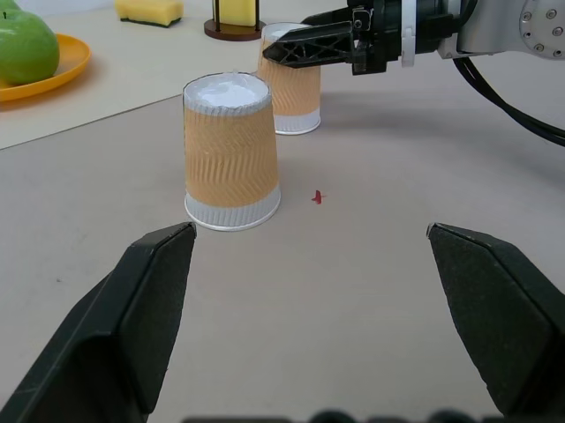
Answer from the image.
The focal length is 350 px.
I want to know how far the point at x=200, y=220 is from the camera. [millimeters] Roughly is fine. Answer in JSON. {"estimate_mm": 242}
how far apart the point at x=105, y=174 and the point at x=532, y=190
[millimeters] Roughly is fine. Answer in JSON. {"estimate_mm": 351}
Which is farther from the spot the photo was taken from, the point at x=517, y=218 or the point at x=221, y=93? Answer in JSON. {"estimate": "point at x=517, y=218"}
